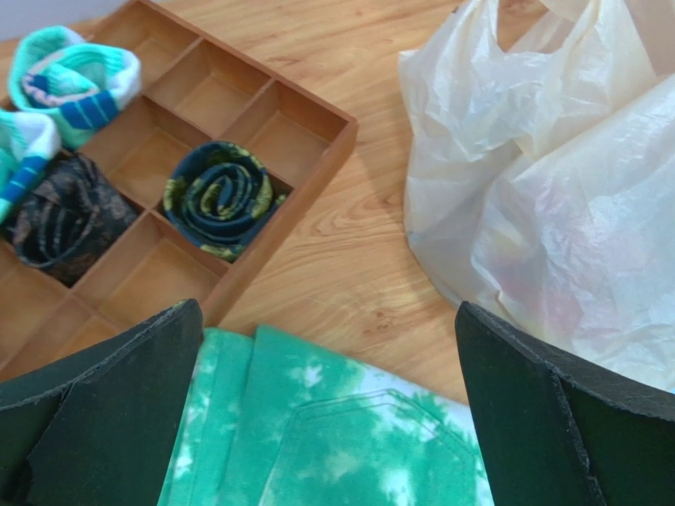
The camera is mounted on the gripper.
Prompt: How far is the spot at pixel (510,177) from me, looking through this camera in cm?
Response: 30.2 cm

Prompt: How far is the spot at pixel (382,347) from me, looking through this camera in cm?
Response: 37.7 cm

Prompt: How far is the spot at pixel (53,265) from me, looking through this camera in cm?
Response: 31.2 cm

